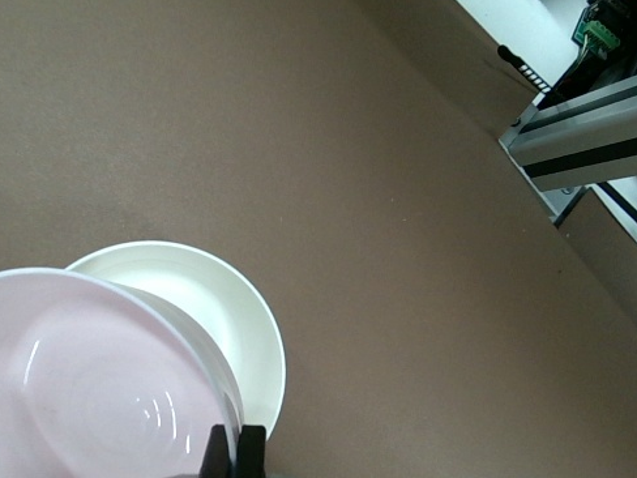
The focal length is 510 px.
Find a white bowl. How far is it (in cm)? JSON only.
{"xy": [182, 274], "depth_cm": 26.6}
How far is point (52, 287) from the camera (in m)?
0.180
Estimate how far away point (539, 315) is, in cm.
32.7
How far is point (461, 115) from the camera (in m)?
0.313
